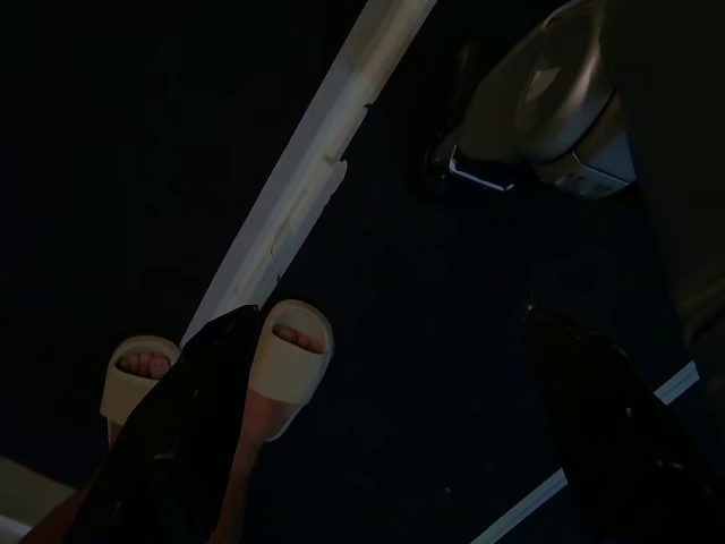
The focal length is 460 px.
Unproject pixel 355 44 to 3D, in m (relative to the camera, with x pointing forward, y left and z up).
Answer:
(0.547, 0.013, 0.262)

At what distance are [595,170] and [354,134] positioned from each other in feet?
1.28

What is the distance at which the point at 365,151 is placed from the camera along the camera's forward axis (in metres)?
0.59

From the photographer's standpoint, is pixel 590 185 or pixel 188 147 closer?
pixel 590 185

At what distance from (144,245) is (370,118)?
1.149 feet

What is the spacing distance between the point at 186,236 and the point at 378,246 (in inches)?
10.33

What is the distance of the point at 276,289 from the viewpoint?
2.165 feet

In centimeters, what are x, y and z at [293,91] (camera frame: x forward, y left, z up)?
(56.8, 8.9, 21.5)

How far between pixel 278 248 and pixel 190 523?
0.58m

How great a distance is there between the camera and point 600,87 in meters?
0.21

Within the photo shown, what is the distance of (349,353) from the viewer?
26.61 inches

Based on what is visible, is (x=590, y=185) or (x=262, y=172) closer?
(x=590, y=185)

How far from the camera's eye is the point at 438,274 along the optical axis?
25.44 inches

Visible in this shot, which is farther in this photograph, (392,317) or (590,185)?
(392,317)

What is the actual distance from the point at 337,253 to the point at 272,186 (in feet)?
0.40

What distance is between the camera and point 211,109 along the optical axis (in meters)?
0.57

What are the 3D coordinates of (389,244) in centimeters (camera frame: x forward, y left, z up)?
(63.0, -3.1, 3.1)

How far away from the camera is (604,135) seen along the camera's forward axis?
21.5 centimetres

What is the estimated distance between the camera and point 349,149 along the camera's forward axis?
0.58 metres

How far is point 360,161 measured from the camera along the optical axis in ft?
1.94

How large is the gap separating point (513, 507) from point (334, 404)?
1.297 feet
